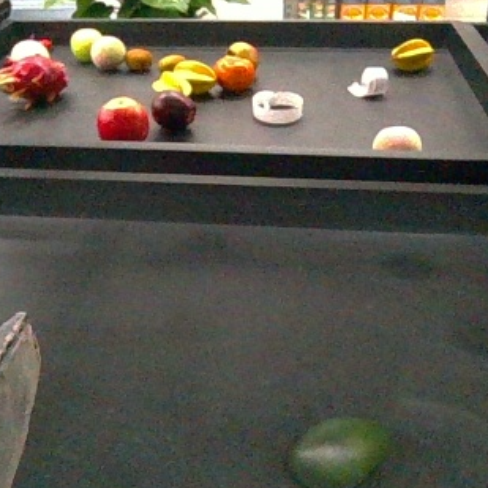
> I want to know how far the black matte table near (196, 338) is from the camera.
The scene depth at the black matte table is 72 cm.
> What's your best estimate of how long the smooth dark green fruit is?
The span of the smooth dark green fruit along its longest direction is 9 cm.
